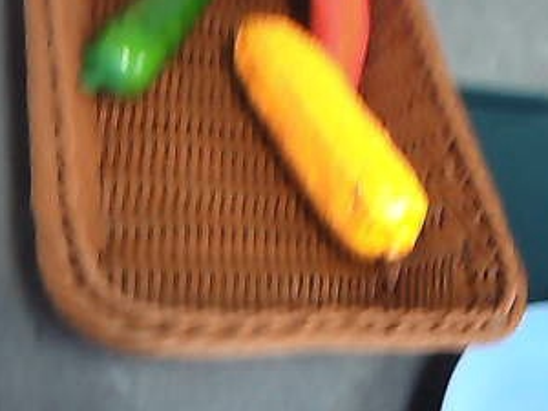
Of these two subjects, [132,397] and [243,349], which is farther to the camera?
[132,397]

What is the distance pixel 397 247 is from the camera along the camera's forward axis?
0.366m

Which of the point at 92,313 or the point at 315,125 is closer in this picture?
the point at 92,313

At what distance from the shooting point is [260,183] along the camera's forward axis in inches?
15.62

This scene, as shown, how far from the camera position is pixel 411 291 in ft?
1.232

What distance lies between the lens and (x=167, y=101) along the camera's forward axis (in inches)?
16.02

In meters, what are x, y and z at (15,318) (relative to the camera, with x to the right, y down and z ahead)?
(-0.097, 0.043, 0.331)

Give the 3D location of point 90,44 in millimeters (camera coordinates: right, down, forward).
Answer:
(-76, -67, 367)

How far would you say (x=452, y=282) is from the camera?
0.363 meters

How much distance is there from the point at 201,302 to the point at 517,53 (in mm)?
326

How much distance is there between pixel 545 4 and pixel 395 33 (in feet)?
0.771

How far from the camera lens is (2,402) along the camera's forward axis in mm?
311

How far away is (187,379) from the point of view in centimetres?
34.1

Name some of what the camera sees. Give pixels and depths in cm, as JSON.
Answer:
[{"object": "yellow-orange corn", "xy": [327, 137], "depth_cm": 37.2}]

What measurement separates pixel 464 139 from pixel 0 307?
8.42 inches

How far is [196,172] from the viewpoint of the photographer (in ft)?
1.272

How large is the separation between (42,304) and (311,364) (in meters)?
0.113

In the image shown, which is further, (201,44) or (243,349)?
(201,44)
